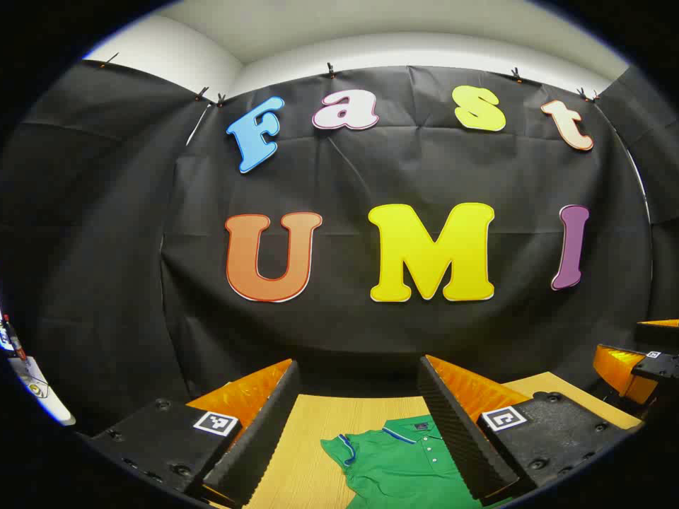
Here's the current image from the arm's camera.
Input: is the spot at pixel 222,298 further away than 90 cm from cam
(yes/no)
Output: No
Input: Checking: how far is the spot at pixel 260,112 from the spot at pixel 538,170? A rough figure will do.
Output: About 81 cm
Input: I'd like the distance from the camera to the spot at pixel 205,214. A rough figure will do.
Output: About 53 cm
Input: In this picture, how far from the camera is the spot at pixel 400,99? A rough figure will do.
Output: About 46 cm
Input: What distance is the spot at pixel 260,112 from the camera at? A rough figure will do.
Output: About 51 cm
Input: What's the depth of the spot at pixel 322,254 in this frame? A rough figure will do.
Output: About 49 cm
